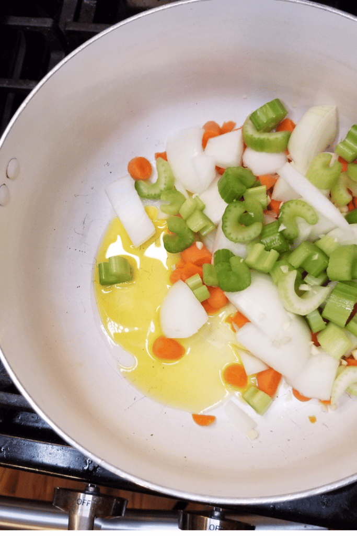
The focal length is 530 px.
the chopped celery near (264, 138) length	2.7 cm
the chopped onion near (130, 210) length estimate	4.2 cm
longest extent of the white onion piece near (312, 195)	5.1 cm
the diced carrot near (168, 348) tip-to-tip length	2.0 cm
the celery slice near (301, 300) measured width	2.6 cm
